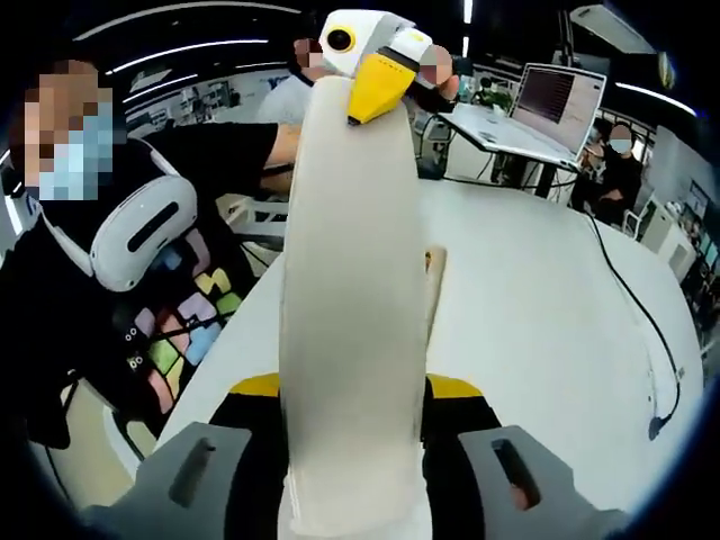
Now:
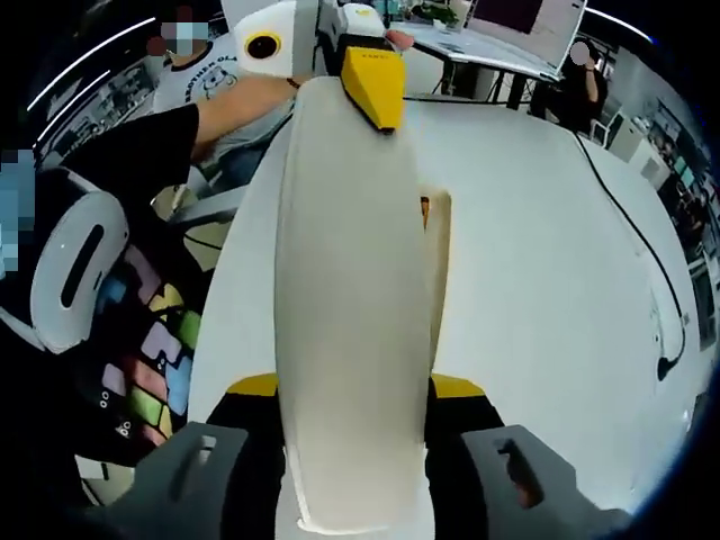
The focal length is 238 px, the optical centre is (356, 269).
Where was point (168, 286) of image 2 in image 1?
[218, 270]
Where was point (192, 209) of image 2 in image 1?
[249, 228]
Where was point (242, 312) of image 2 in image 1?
[278, 301]
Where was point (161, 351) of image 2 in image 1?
[194, 314]
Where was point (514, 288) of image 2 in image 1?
[497, 328]
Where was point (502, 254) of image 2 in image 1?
[491, 302]
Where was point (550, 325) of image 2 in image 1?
[527, 363]
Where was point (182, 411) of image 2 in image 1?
[196, 362]
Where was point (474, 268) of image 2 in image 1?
[464, 307]
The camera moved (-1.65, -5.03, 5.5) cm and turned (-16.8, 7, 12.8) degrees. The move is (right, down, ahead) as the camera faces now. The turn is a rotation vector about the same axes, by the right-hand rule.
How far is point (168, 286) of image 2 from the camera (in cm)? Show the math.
In image 1: (218, 270)
Lens distortion: too large to triangulate
Depth by eye: about 19.3 cm
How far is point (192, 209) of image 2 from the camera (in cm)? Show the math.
In image 1: (249, 228)
Lens distortion: too large to triangulate
Depth by eye: about 35.6 cm
